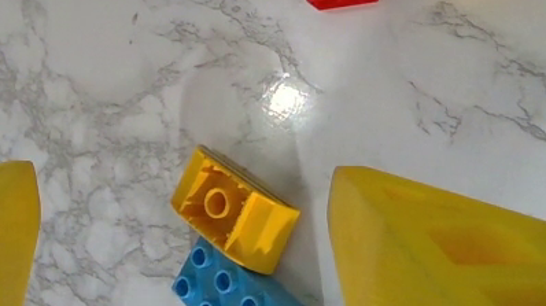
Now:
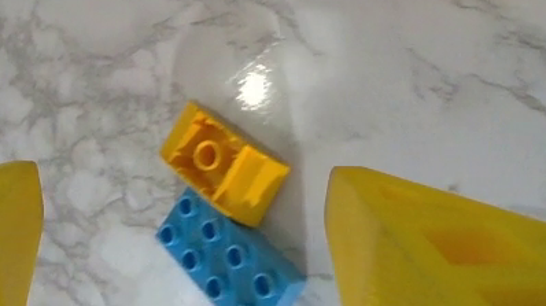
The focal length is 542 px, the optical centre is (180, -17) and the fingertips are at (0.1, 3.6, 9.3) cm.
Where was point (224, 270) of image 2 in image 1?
out of view
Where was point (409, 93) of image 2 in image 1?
[413, 129]
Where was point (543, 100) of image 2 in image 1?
out of view
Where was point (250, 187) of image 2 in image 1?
[261, 233]
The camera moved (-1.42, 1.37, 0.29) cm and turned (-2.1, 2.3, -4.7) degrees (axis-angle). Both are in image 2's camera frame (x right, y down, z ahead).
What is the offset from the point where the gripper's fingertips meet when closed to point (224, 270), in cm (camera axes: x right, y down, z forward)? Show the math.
Same point in image 1: out of view, so can't triangulate
Depth by eye ~ 23.1 cm
Right of the camera ~ 1.9 cm
Down from the camera ~ 12.4 cm
Offset = (right, down, depth) - fingertips = (1.9, 12.4, 23.1) - (0.1, 3.6, 9.3) = (1.8, 8.8, 13.8) cm
Would closing now pinch that exact spot? no
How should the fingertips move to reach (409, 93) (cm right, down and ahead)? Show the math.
Same point in image 1: (413, 129)
Lens distortion: small
With the camera's turn undone = (413, 129) rotated by (2.1, -2.3, 4.7) degrees = (374, 123)
Shift in x = 374 - 409 = -35 px
Pixels from centre = 374 - 180 = 194 px
Depth = (focal length * move right - pixels from centre * move ahead) / shift = (542 * (-1.42) - 194 * 0.29) / (-35) = (-769.64 - 56.26) / (-35) = -825.9 / (-35) = 23.6 cm
Right of the camera = (x - centre x) * depth / focal length = (409 - 180) * 23.6 / 542 = 10.0 cm
Down from the camera = (y - centre y) * depth / focal length = (93 - (-17)) * 23.6 / 542 = 4.8 cm
Offset = (right, down, depth) - fingertips = (10.0, 4.8, 23.6) - (0.1, 3.6, 9.3) = (9.9, 1.2, 14.3) cm
Would closing now pinch that exact spot? no
